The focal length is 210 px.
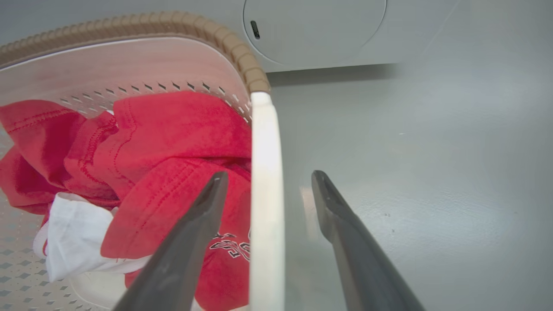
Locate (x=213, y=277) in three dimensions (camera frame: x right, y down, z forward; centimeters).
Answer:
(-4.2, 6.9, 13.9)

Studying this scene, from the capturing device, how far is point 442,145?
7.68 inches

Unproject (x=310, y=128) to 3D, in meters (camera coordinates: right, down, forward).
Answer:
(0.036, -0.048, 0.226)

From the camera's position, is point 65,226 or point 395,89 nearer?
point 65,226

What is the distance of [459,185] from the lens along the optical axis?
0.610 ft

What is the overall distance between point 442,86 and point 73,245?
34.3 cm

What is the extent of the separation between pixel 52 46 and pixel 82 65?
21 millimetres

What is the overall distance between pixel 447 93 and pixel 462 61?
0.038 m

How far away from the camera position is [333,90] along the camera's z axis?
22.8 centimetres

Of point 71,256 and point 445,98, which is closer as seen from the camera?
point 71,256

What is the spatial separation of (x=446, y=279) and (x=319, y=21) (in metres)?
0.250

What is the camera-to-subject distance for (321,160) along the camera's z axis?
0.216 meters

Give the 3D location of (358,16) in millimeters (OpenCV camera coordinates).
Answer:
(71, -137, 181)

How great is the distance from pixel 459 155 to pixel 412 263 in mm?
107

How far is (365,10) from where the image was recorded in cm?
17.6

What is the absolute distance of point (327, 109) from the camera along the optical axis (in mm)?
226

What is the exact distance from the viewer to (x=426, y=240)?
184mm

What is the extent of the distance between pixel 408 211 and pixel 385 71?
0.471 ft

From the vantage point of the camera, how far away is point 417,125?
0.203 meters

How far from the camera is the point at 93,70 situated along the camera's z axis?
5.74 inches
